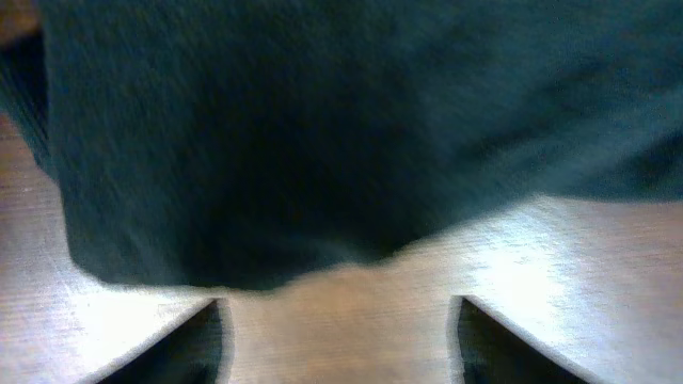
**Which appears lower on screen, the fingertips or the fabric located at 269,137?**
the fingertips

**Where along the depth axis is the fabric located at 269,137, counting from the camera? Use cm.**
6.8 cm

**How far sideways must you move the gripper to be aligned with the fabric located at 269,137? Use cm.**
1.3 cm to the left

